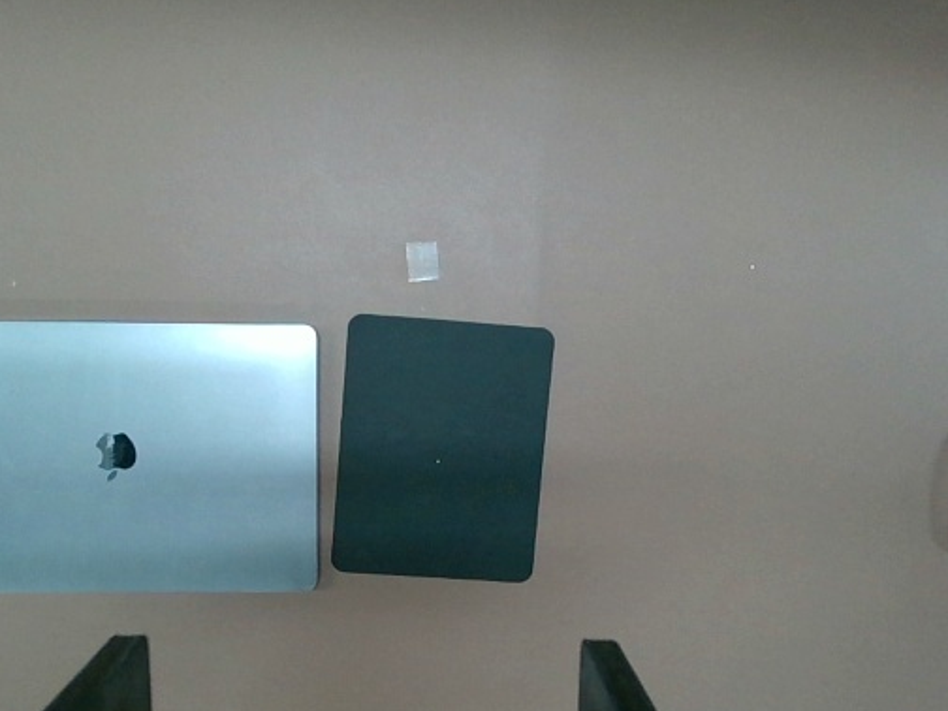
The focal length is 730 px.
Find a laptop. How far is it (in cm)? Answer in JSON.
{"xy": [102, 456], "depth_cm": 55.7}
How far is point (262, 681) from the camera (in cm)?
58.8
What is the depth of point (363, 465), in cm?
57.6
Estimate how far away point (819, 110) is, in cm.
57.1
